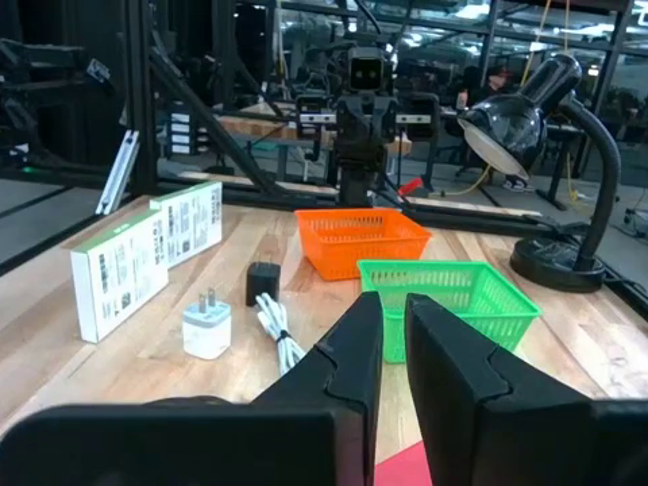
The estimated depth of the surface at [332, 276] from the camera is 21.1 in.
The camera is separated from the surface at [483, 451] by 2.2 in.
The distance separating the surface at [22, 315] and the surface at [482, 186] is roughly 146.3 in.
